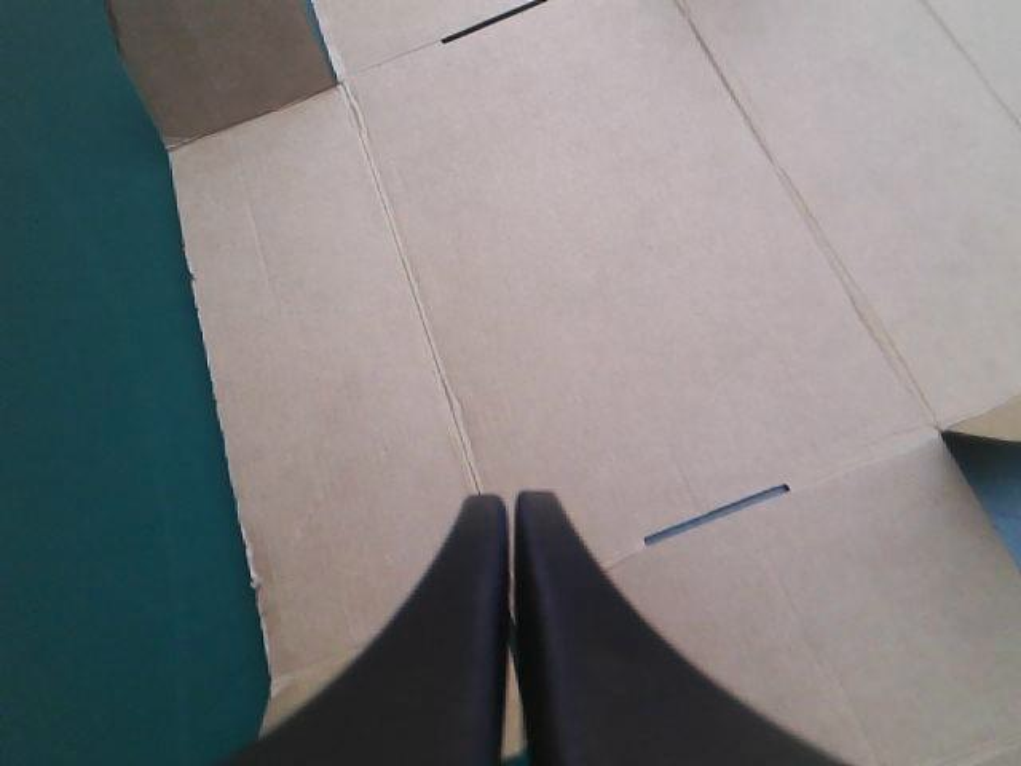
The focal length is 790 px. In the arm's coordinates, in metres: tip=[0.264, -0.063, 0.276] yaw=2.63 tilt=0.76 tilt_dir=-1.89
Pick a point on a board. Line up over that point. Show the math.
Board: at (607, 288)
Where the gripper would land: (608, 612)
Error right in the picture ≈ 0.010 m
Error up in the picture ≈ 0.135 m
Picture right, in the arm's axes = (cos(yaw), sin(yaw)) = (cos(2.63), sin(2.63)) = (-0.872, 0.490)
Picture up, in the arm's axes = (-sin(yaw), cos(yaw)) = (-0.490, -0.872)
Move = error right × picture right + error up × picture up = 0.010 × (-0.872, 0.490) + 0.135 × (-0.490, -0.872) = (-0.075, -0.113) m
New position = tip + move = (0.264, -0.063) + (-0.075, -0.113) = (0.189, -0.176) m
Distance to move = √((-0.075)² + (-0.113)²) = 0.136 m
Lined up to begin with (within 0.02 m)? 0.136 ≥ 0.02, so no
